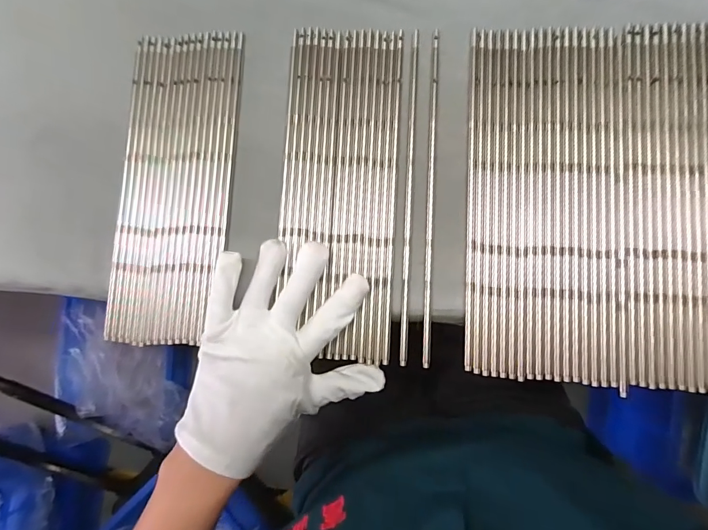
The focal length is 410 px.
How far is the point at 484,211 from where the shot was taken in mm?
302

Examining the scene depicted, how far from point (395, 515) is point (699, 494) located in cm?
61.2

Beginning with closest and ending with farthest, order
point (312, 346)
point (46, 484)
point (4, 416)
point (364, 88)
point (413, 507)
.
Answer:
1. point (413, 507)
2. point (312, 346)
3. point (364, 88)
4. point (46, 484)
5. point (4, 416)

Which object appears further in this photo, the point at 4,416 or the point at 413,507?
the point at 4,416

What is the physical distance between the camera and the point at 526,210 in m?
0.298

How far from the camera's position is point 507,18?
1.018 feet

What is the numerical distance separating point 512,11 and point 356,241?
8.28 inches

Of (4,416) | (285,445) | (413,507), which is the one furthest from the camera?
(4,416)

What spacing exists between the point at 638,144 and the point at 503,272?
129mm

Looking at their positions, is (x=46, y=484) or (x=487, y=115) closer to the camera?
(x=487, y=115)

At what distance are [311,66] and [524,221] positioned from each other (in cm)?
20.4

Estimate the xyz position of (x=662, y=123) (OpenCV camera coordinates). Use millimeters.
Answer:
(216, -99, 287)

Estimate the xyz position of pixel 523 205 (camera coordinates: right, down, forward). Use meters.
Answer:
(0.123, -0.043, 0.298)

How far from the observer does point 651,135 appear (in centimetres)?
28.9

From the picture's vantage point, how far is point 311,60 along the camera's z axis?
0.329 meters

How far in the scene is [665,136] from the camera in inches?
11.30

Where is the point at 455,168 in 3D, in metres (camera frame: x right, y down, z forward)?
(0.076, -0.073, 0.308)

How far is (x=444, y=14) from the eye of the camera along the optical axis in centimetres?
31.9

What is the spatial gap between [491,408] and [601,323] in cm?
24.6

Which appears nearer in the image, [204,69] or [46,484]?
[204,69]

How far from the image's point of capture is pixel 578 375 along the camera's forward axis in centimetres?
28.2

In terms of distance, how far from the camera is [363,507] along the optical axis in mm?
246

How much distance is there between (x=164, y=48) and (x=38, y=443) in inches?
40.58
